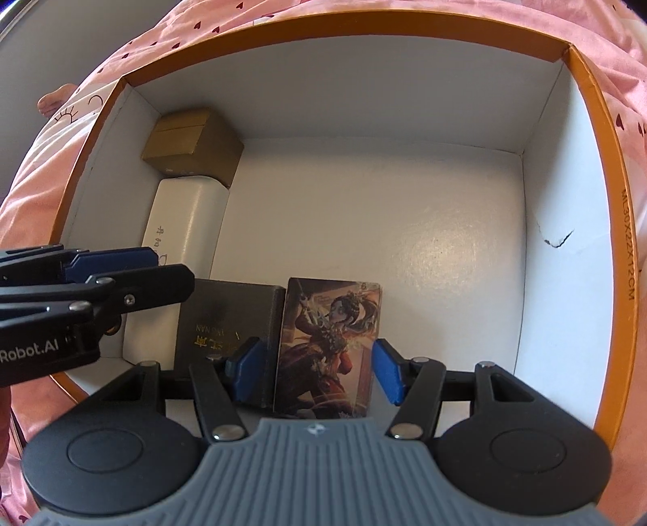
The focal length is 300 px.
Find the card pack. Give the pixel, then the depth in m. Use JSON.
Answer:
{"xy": [328, 336], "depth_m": 0.175}

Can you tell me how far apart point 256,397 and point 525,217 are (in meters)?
0.21

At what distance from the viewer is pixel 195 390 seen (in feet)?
0.24

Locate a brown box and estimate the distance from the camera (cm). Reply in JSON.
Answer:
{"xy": [190, 142], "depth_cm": 19.2}

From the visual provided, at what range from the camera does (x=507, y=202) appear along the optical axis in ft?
0.59

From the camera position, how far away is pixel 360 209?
209mm

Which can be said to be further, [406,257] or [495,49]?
[406,257]

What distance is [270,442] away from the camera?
0.171 feet

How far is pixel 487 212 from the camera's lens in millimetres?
182

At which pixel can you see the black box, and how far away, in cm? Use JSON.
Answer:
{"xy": [227, 312], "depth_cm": 18.4}

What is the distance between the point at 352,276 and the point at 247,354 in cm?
11.0

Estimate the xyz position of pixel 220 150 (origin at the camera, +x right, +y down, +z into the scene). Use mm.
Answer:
(-78, -96, 218)

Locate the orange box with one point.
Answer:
(586,81)

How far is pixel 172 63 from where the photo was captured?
15.0cm

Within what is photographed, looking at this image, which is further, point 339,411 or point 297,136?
point 297,136

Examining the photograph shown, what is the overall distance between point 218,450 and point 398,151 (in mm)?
218

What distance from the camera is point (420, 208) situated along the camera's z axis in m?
0.20

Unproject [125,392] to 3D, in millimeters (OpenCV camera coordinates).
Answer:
(-54, 33, 67)

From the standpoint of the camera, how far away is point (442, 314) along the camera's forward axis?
0.18 meters

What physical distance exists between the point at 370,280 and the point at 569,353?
0.13 metres

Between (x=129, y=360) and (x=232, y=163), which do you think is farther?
(x=232, y=163)

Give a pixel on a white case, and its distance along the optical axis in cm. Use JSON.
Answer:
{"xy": [186, 227], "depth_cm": 21.5}
